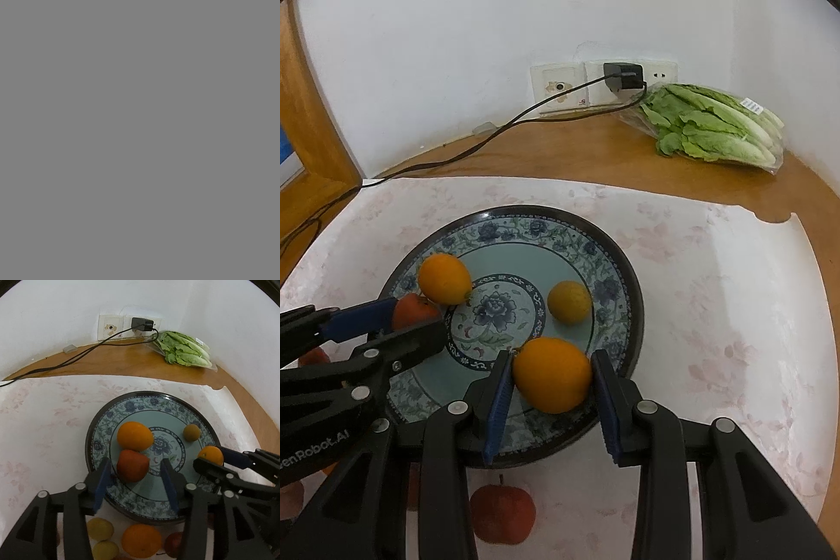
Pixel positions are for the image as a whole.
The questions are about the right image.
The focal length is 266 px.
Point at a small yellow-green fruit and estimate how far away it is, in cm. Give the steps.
Position in the image: (568, 301)
Edges: (565, 280), (574, 325)
Apparent size = sqrt((574 - 565)^2 + (325 - 280)^2) = 46 px
Actual size: about 2.5 cm
Distance from the camera = focal length * actual size / apparent size = 266 * 2.5 / 46 = 14.5 cm
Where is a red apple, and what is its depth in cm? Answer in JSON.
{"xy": [412, 310], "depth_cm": 14.0}
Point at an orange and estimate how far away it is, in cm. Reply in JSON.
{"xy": [444, 277], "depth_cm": 14.9}
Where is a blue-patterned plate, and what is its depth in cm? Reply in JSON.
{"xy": [611, 266], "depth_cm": 15.9}
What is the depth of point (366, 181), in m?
0.339
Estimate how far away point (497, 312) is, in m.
0.162
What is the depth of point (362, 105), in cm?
25.9
